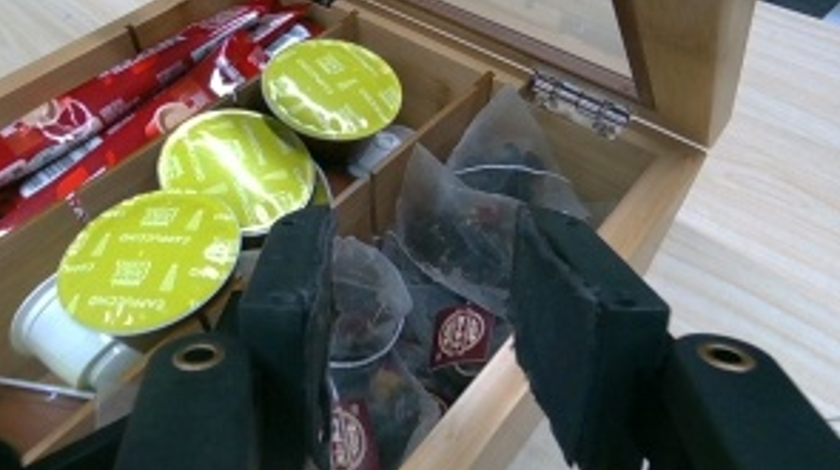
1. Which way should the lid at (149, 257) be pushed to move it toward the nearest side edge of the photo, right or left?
left
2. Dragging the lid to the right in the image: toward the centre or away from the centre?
toward the centre
